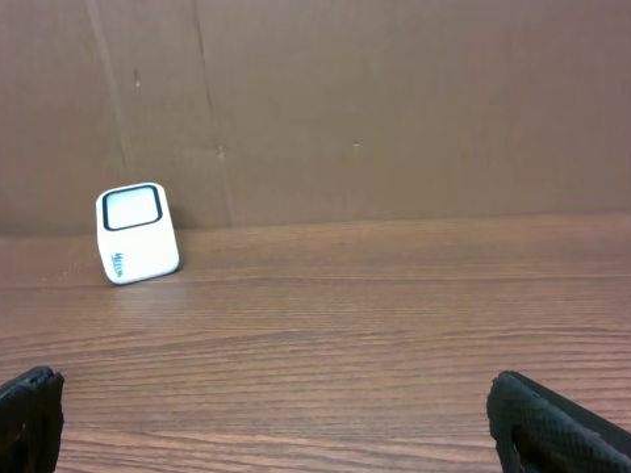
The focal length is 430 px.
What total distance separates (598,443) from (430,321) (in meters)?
0.353

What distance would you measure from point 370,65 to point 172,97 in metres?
0.268

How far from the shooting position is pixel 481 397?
326mm

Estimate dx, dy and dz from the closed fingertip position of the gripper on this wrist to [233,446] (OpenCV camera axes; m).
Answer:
(-0.051, 0.114, 0.203)

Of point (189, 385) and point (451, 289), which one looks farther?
point (451, 289)

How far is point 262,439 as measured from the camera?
302 mm

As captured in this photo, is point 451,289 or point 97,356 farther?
point 451,289

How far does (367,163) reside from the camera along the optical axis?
23.49 inches

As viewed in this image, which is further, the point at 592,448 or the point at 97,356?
the point at 97,356

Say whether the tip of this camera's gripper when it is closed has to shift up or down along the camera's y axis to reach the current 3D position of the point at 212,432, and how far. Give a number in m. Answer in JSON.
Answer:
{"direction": "down", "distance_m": 0.110}

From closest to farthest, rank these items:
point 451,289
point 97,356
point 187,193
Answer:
point 97,356, point 451,289, point 187,193

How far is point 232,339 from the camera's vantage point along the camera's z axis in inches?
15.92

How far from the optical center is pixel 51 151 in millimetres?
621

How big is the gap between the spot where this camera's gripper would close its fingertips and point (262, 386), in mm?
271

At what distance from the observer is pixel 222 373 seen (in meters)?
0.363

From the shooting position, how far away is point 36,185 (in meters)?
0.649

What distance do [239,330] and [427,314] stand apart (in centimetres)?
18.3

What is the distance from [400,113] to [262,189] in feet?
0.716

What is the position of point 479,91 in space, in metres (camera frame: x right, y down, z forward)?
(0.204, -0.182, 0.546)

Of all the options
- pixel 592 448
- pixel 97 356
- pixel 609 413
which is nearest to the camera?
pixel 592 448

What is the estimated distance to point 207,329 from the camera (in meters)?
0.422

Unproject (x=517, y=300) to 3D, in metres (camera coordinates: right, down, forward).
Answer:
(0.197, 0.062, 0.432)

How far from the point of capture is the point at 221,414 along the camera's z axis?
323mm

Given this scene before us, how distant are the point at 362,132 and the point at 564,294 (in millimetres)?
305

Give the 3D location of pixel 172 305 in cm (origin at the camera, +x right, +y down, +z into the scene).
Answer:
(-15.8, 7.6, 46.2)

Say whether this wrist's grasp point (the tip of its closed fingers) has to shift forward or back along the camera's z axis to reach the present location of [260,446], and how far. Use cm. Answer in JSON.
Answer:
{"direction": "forward", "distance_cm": 20.2}

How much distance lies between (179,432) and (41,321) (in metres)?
0.254
